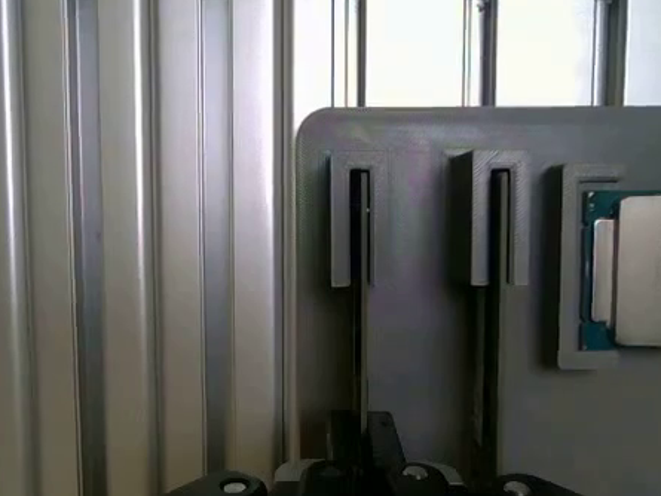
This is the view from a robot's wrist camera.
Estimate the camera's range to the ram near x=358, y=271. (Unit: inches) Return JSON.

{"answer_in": 6.1}

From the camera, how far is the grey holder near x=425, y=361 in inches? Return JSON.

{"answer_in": 6.9}

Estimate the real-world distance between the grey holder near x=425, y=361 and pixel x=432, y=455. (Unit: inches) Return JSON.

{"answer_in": 1.1}

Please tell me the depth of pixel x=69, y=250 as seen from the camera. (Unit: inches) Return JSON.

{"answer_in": 7.0}

